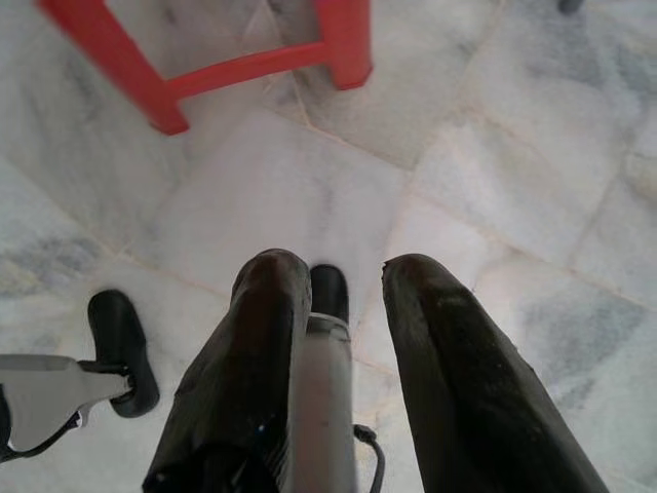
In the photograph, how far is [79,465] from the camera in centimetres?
66.8

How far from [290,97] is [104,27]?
0.295 meters

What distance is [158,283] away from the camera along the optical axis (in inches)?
25.42

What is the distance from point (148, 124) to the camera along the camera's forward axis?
2.091 ft

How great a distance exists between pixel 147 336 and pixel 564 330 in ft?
2.140

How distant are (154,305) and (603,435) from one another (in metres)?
0.734

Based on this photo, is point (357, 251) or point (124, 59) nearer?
point (124, 59)

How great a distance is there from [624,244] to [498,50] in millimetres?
357

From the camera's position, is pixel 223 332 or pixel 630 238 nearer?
pixel 223 332

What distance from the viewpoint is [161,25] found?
0.631 m

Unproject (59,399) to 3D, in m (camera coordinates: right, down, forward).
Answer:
(-0.271, 0.163, 0.430)

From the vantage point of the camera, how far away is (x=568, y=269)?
24.76 inches

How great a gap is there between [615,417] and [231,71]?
0.760 m

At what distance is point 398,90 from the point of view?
0.624m

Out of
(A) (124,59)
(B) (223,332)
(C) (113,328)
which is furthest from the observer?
(C) (113,328)

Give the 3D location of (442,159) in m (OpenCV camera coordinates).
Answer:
(0.187, -0.126, 0.625)

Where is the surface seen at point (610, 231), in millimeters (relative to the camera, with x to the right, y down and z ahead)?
(450, -17, 627)

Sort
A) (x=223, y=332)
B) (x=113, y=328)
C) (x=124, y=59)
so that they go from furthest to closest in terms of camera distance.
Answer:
(x=113, y=328) → (x=124, y=59) → (x=223, y=332)

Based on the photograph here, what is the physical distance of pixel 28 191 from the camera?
64.9 centimetres

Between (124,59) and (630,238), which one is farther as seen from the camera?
(630,238)

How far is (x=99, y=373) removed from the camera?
0.518 metres

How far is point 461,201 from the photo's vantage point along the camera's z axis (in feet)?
2.056

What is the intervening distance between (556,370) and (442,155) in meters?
0.379
